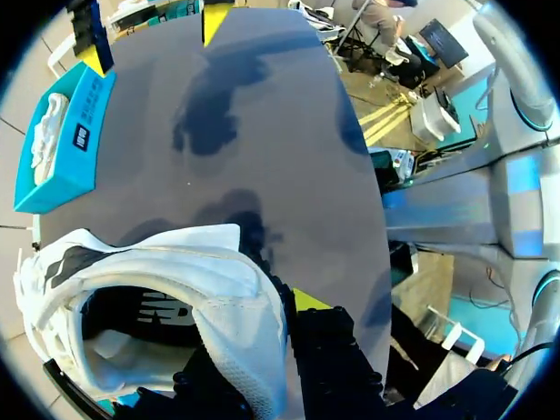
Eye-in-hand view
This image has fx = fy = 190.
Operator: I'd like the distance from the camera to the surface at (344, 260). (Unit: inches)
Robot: 14.6 in
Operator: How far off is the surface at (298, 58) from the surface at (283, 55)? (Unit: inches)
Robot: 1.7 in
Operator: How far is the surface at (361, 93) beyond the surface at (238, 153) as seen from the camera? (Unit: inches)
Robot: 41.8 in
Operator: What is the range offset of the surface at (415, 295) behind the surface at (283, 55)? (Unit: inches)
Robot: 35.2 in
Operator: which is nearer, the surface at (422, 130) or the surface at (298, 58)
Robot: The surface at (298, 58)
